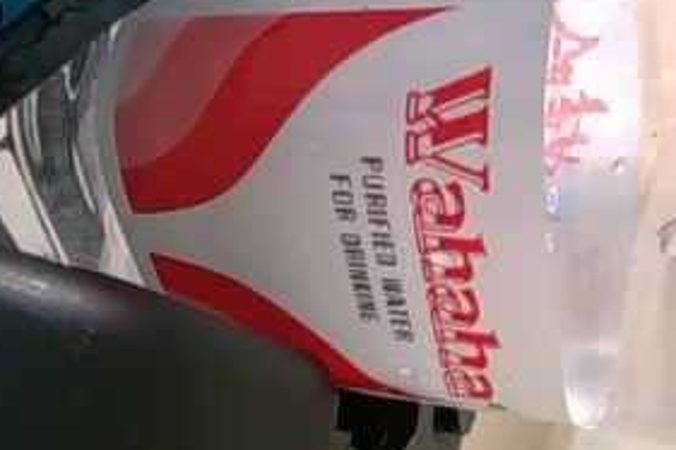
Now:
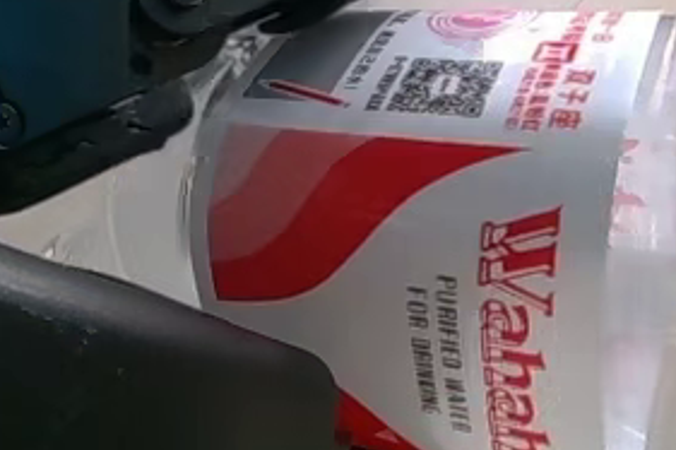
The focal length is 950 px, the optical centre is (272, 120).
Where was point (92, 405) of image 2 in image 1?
on the gripper
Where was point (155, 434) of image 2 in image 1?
on the gripper
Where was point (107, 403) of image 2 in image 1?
on the gripper
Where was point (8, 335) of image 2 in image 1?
on the gripper
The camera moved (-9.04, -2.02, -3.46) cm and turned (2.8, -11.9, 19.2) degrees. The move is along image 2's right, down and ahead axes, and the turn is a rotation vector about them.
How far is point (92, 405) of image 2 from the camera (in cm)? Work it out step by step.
In image 1: it moves with the camera, so can't triangulate
Depth by eye ≈ 6.7 cm
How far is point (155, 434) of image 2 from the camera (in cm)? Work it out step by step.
In image 1: it moves with the camera, so can't triangulate
Depth by eye ≈ 7.0 cm
